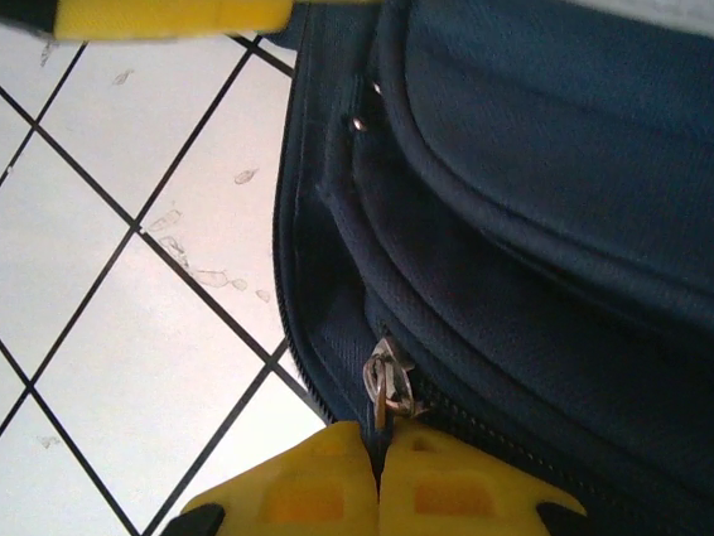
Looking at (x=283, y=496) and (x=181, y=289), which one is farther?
(x=181, y=289)

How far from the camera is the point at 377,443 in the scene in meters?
0.08

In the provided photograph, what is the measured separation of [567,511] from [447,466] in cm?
1.7

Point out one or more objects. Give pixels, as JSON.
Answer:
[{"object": "bag", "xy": [567, 212]}]

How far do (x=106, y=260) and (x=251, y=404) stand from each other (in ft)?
0.35

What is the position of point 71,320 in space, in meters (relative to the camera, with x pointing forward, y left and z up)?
(0.247, 0.142, -0.026)

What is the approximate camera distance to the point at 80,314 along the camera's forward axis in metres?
0.25

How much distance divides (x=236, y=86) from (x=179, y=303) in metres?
0.10

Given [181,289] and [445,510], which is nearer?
[445,510]

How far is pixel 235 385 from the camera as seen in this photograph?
20.7cm

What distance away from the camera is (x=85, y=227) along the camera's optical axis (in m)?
0.25

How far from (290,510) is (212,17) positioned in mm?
127

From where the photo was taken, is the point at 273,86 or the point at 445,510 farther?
the point at 273,86

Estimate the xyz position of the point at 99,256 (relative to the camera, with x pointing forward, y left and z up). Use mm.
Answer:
(246, 127, 6)

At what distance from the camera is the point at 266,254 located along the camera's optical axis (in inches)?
8.26

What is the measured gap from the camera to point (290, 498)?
0.07 metres

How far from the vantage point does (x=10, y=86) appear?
28.9cm

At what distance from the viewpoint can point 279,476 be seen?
0.234 ft
